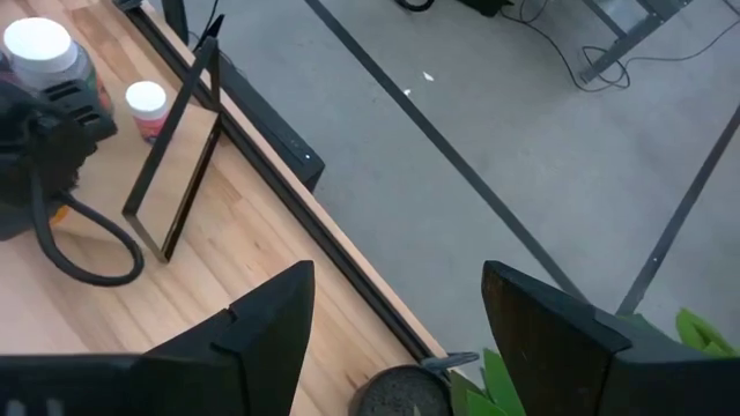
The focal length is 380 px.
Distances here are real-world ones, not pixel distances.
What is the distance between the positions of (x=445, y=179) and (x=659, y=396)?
5.592 ft

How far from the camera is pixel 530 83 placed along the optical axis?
7.031 feet

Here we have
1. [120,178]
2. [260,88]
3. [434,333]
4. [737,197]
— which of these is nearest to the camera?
[120,178]

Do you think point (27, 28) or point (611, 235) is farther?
point (611, 235)

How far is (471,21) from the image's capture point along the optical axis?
217.0 cm

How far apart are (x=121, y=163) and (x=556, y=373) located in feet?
1.633

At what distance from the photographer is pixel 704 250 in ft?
6.895

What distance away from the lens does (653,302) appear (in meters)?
1.849

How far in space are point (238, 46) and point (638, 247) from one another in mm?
2202

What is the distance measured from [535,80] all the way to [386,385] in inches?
87.23

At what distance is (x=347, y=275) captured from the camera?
0.514 metres

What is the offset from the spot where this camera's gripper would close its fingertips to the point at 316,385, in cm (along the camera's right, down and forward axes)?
(-7.3, 19.7, 35.3)

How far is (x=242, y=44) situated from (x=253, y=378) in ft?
6.014

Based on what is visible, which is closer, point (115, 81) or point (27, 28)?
point (27, 28)

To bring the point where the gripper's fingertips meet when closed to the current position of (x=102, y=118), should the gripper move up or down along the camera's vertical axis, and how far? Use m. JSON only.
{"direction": "up", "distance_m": 0.095}

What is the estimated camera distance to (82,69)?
0.372 meters

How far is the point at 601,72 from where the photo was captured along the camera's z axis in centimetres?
225.7

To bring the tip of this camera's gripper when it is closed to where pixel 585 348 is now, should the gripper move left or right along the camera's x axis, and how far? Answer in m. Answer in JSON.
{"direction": "right", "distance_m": 0.028}

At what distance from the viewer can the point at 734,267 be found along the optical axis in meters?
2.121

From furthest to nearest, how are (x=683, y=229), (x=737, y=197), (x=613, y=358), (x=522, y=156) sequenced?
(x=737, y=197) > (x=683, y=229) > (x=522, y=156) > (x=613, y=358)

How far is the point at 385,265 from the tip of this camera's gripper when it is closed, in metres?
1.393

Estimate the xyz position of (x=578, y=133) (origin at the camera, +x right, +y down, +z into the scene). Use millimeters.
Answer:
(1199, -437, 2121)

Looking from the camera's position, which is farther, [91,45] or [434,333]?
[434,333]

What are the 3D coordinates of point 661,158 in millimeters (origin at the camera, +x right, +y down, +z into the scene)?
(1801, -315, 2277)

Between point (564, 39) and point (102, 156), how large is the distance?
270.8 cm

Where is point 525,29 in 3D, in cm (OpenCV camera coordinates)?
(97.6, -111.7, 230.4)

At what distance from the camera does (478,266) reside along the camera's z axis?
63.54 inches
